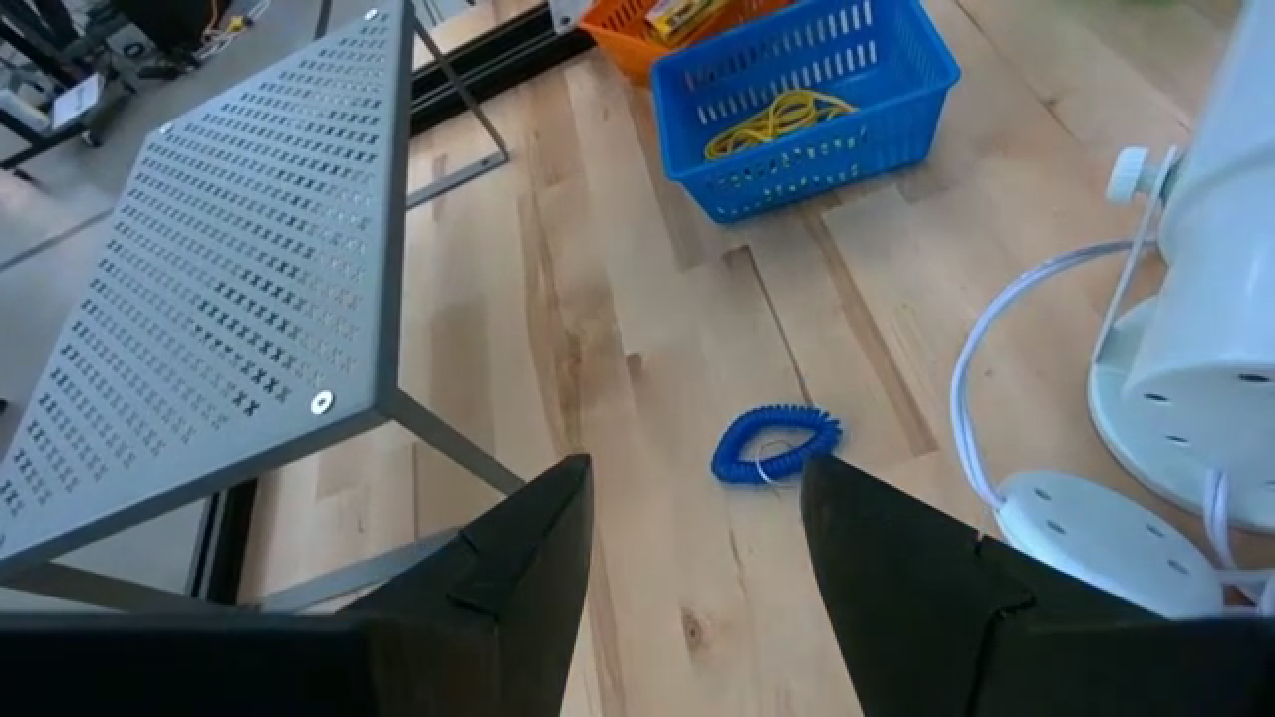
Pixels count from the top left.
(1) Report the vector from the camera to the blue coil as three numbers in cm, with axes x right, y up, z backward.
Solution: 4.5, -5.0, -30.3
